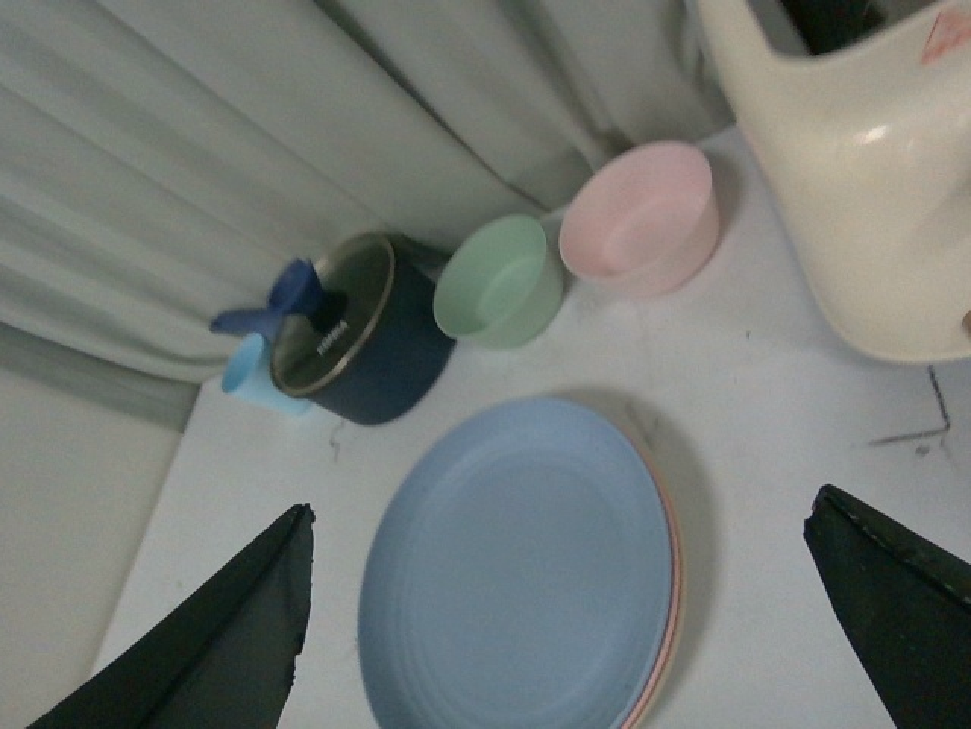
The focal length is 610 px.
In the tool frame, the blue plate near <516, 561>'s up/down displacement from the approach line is 23.6 cm down.
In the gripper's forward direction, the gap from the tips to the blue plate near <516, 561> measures 20.5 cm.
